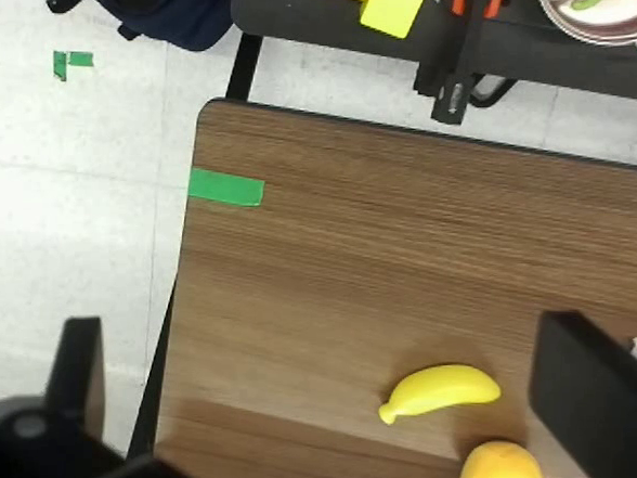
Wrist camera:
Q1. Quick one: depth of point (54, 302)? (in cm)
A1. Approximately 158.4 cm.

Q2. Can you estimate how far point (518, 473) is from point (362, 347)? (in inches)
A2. Approximately 6.4 in.

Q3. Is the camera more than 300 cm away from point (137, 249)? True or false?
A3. False.

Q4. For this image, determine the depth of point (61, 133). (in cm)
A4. Approximately 143.9 cm.

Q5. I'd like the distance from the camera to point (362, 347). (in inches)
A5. Approximately 27.9 in.

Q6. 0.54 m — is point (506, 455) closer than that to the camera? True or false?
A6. False.

